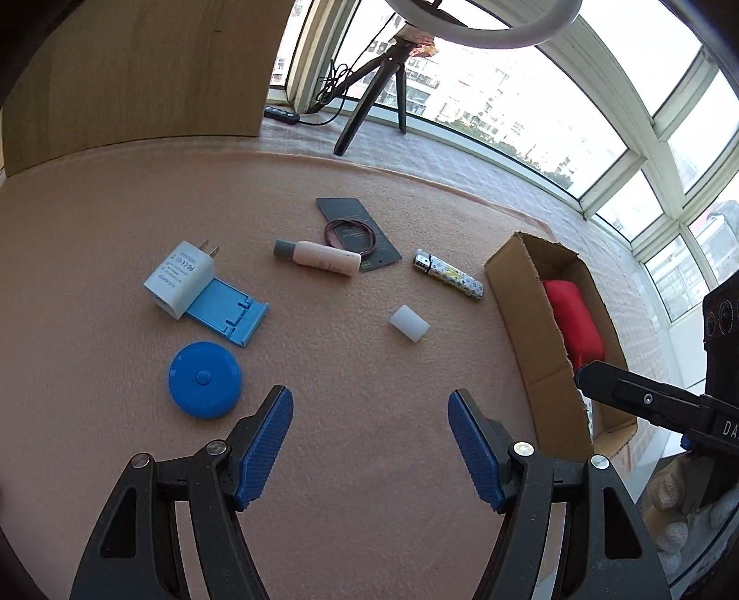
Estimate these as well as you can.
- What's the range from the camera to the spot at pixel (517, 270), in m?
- Estimated at 0.294 m.
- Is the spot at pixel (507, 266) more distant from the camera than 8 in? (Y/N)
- Y
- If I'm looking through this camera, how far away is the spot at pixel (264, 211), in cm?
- It's about 26.7 cm away.
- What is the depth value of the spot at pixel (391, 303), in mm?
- Looks like 267 mm.
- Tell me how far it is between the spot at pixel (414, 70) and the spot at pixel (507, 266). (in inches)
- 18.1 in or so.
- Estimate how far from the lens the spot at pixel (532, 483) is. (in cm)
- About 5.6 cm.
